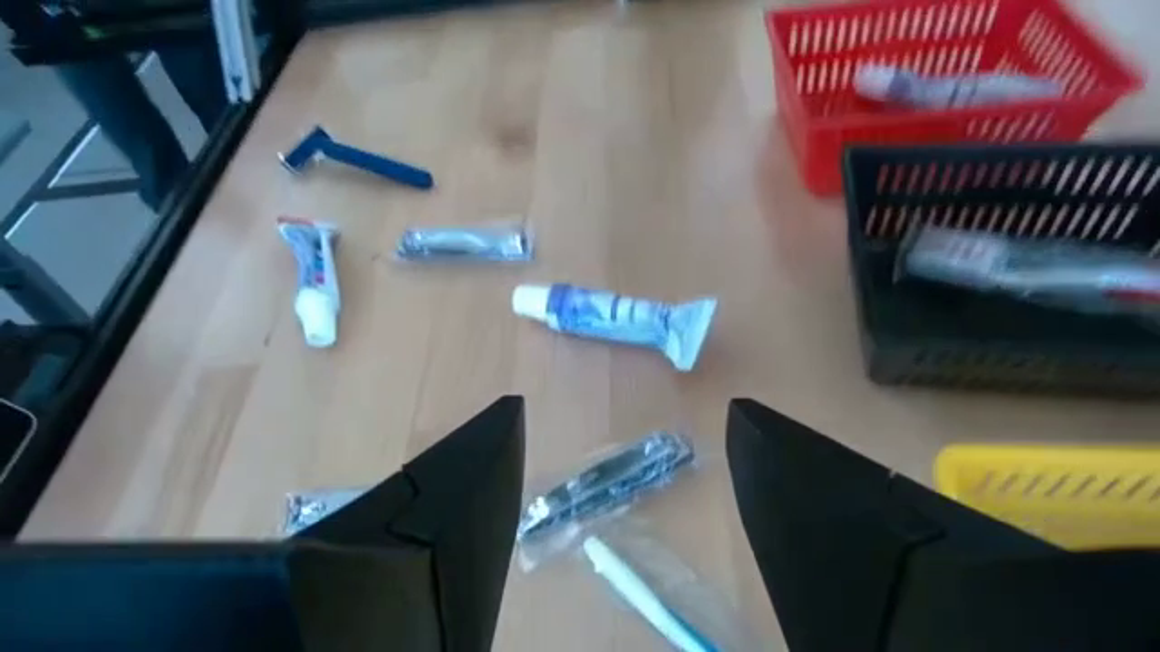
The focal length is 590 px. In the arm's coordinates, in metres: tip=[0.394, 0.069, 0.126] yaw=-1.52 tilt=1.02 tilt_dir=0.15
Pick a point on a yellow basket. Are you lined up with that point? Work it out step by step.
Yellow basket: at (1073, 495)
Spot straight below the gripper: (667, 596)
Offset right in the picture ≈ 0.137 m
Offset up in the picture ≈ 0.020 m
Picture right, in the arm's axes = (cos(yaw), sin(yaw)) = (cos(-1.52), sin(-1.52)) = (0.051, -0.999)
Picture up, in the arm's axes = (-sin(yaw), cos(yaw)) = (0.999, 0.051)
Move = offset right * picture right + offset up * picture up = 0.137 * (0.051, -0.999) + 0.020 * (0.999, 0.051) = (0.027, -0.136) m
Target = tip + move = (0.394, 0.069) + (0.027, -0.136) = (0.421, -0.067) m
Length of the move = sqrt(0.027^2 + (-0.136)^2) = 0.139 m
Lined up (within 0.02 m)? 0.139 >= 0.02, so no
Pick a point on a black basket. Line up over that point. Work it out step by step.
Black basket: at (981, 326)
Spot straight below the gripper: (667, 596)
Offset right in the picture ≈ 0.152 m
Offset up in the picture ≈ 0.107 m
Picture right, in the arm's axes = (cos(yaw), sin(yaw)) = (cos(-1.52), sin(-1.52)) = (0.051, -0.999)
Picture up, in the arm's axes = (-sin(yaw), cos(yaw)) = (0.999, 0.051)
Move = offset right * picture right + offset up * picture up = 0.152 * (0.051, -0.999) + 0.107 * (0.999, 0.051) = (0.115, -0.146) m
Target = tip + move = (0.394, 0.069) + (0.115, -0.146) = (0.509, -0.077) m
Length of the move = sqrt(0.115^2 + (-0.146)^2) = 0.186 m
Lined up to begin with (within 0.02 m)? 0.186 >= 0.02, so no
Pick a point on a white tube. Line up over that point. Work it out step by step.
White tube: at (309, 234)
Spot straight below the gripper: (667, 596)
Offset right in the picture ≈ -0.187 m
Offset up in the picture ≈ 0.195 m
Picture right, in the arm's axes = (cos(yaw), sin(yaw)) = (cos(-1.52), sin(-1.52)) = (0.051, -0.999)
Picture up, in the arm's axes = (-sin(yaw), cos(yaw)) = (0.999, 0.051)
Move = offset right * picture right + offset up * picture up = -0.187 * (0.051, -0.999) + 0.195 * (0.999, 0.051) = (0.185, 0.197) m
Target = tip + move = (0.394, 0.069) + (0.185, 0.197) = (0.579, 0.266) m
Length of the move = sqrt(0.185^2 + 0.197^2) = 0.270 m
Lined up to begin with (within 0.02 m)? 0.270 >= 0.02, so no
